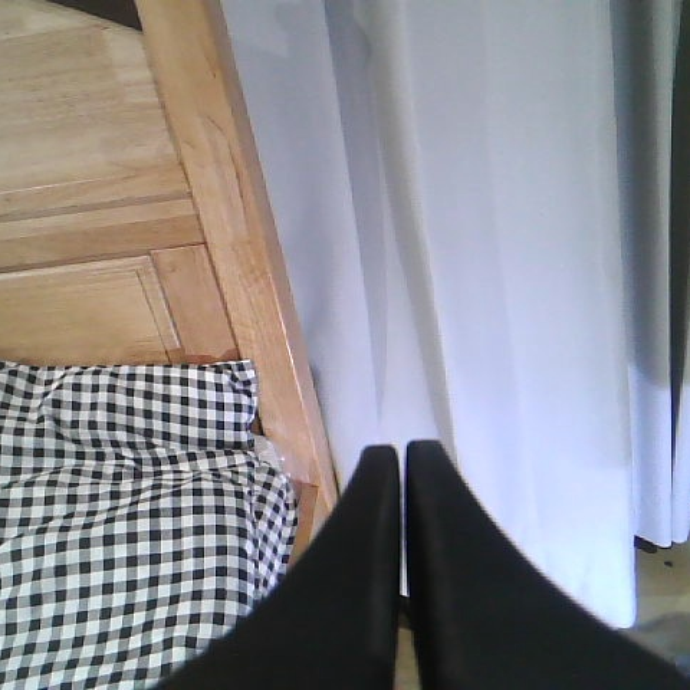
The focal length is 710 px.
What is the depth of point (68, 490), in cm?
72.6
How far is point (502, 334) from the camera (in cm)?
90.6
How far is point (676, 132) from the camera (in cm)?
92.0
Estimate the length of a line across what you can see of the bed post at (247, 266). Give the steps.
Physical size ≈ 7.3 cm
Opposite edges: (218, 275), (282, 257)
Size in the image = √((282 − 218)² + (275 − 257)²) = 66 px
